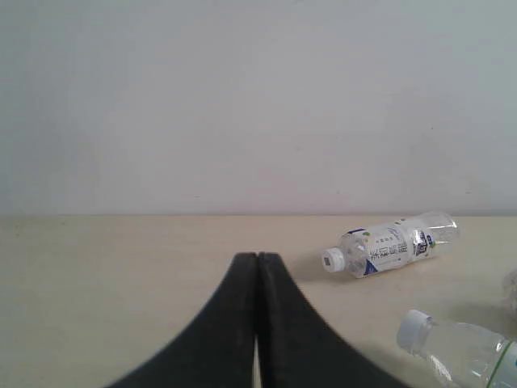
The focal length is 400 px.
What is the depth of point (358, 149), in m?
0.690
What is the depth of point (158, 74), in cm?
61.0
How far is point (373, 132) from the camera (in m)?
0.682
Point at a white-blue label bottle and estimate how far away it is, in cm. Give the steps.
Location: (393, 243)
Edge pixels: (384, 224), (396, 267)
Span in pixels = √((396 − 384)² + (267 − 224)²) = 45 px
Real span ≈ 5.9 cm
Depth = focal length × real span / span in pixels = 400 × 5.9 / 45 = 52.4 cm
